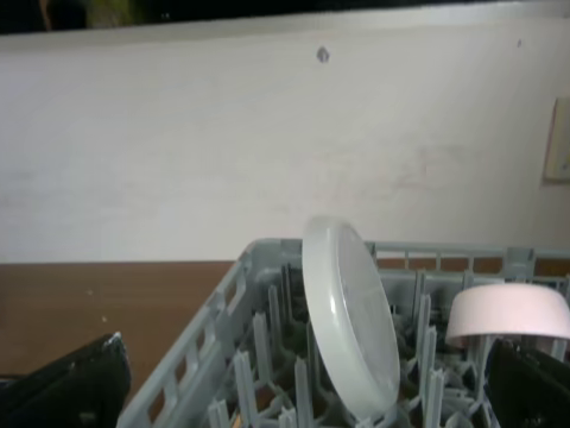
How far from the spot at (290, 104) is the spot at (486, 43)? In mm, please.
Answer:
290 millimetres.
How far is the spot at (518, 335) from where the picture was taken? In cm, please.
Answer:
32.6 centimetres.
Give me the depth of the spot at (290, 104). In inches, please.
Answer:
23.1 inches.
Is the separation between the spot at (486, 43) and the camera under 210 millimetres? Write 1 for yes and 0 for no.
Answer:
0
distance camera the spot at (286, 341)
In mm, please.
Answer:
460 millimetres.
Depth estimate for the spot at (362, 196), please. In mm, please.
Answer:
624 millimetres.
